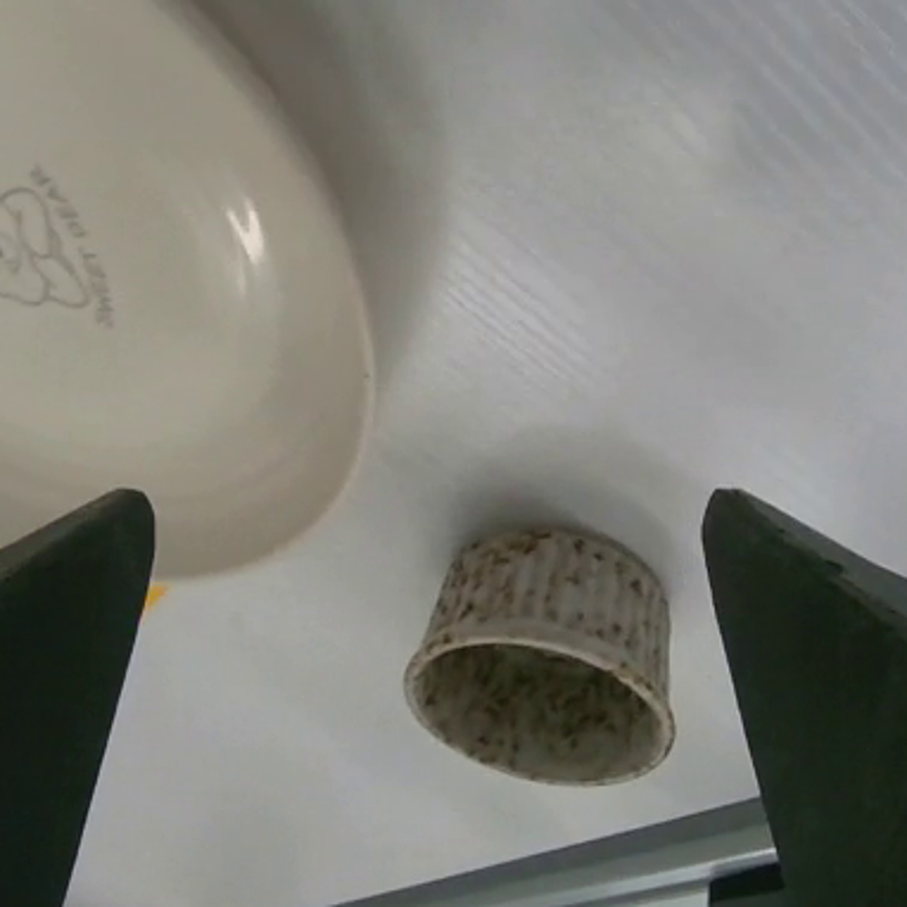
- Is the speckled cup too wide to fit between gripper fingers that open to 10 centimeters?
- No.
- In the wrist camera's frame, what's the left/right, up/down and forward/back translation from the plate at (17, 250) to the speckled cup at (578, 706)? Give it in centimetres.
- Right by 14.6 centimeters, down by 13.0 centimeters, forward by 4.7 centimeters.
